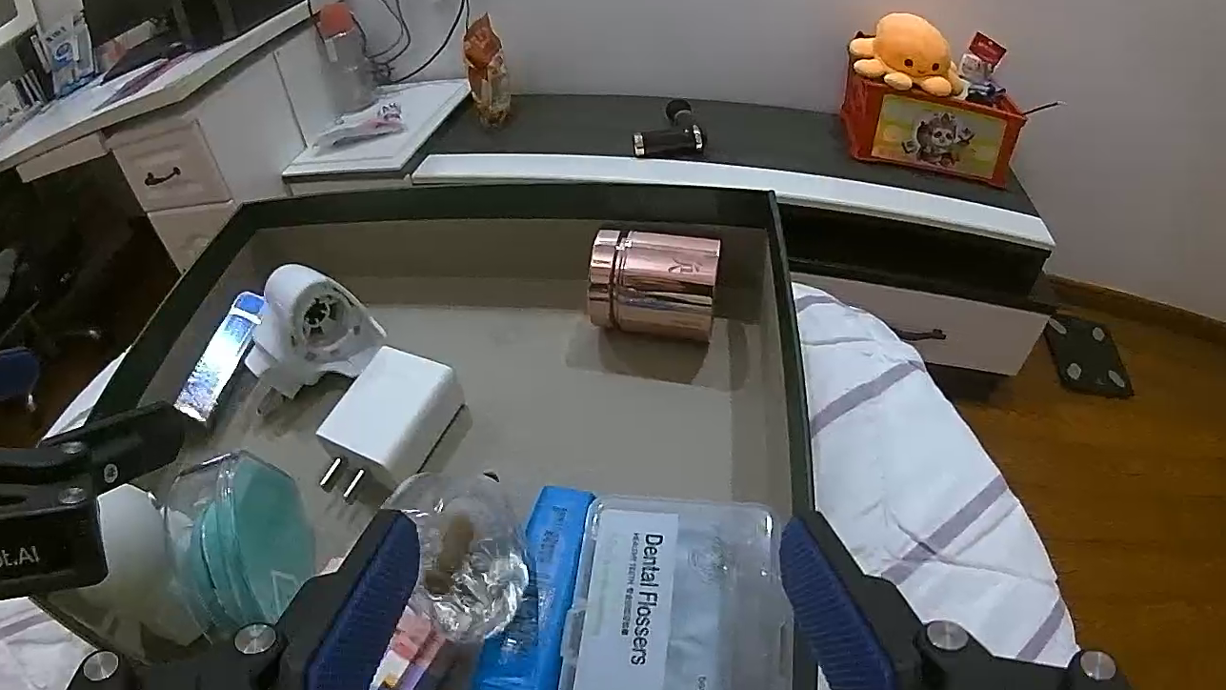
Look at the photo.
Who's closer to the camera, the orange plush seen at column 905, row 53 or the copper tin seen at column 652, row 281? copper tin
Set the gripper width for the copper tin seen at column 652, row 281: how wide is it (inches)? 2.0
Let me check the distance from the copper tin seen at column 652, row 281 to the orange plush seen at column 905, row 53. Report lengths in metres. 0.896
